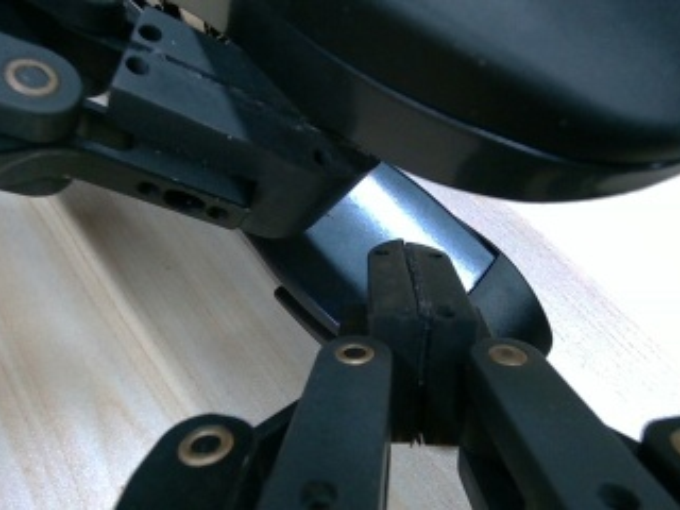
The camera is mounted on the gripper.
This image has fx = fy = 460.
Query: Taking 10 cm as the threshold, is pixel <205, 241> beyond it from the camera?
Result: Yes
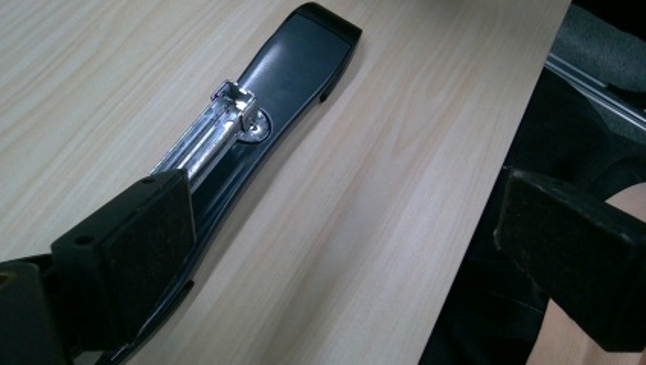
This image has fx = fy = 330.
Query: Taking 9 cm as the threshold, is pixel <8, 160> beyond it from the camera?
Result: Yes
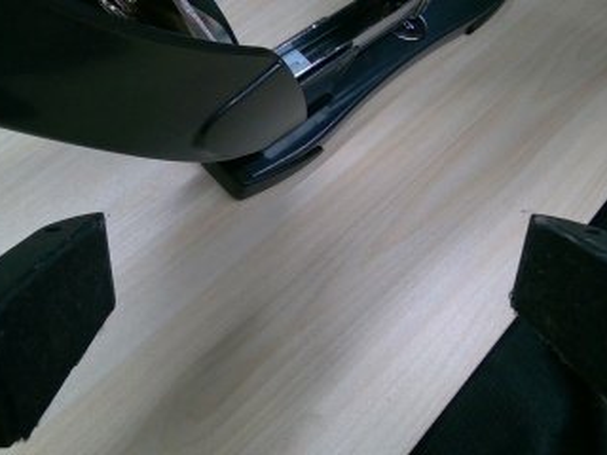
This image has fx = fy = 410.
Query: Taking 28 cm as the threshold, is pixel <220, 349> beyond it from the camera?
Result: No
